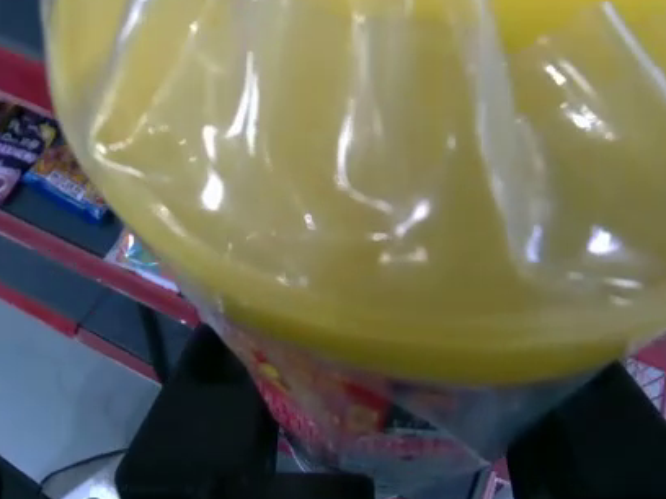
greater camera distance (point x=136, y=338, point x=23, y=30) ... point x=136, y=338
estimated depth of point x=110, y=320 ... 1172 mm
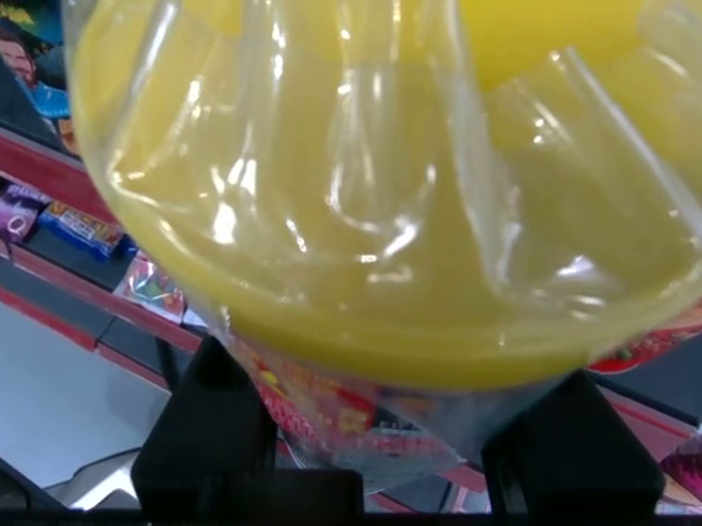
greater camera distance (point x=667, y=376, point x=68, y=310) ... point x=68, y=310
estimated depth of point x=57, y=460 ... 1116 mm
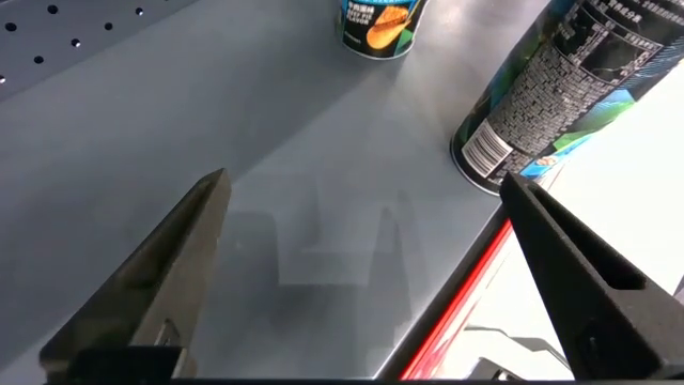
greater camera distance (point x=353, y=306, point x=635, y=330) ... point x=353, y=306
estimated depth of point x=473, y=236 ... 215 mm
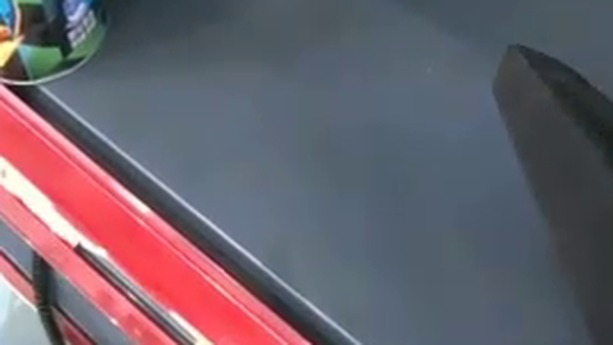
greater camera distance (point x=568, y=158, point x=353, y=87) ... point x=353, y=87
estimated depth of point x=479, y=126 ... 303 mm
